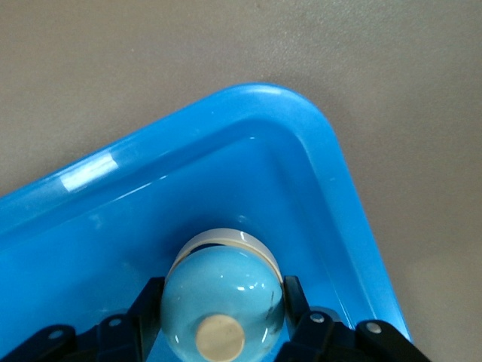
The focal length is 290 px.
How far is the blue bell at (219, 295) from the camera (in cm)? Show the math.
Actual span: about 5.4 cm
Opposite edges: (163, 295), (284, 295)
Apparent span = 284 - 163 = 121 px
Distance = focal length * actual span / apparent span = 290 * 5.4 / 121 = 12.9 cm
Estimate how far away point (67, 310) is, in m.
0.173
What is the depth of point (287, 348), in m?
0.089
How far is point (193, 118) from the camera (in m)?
0.117
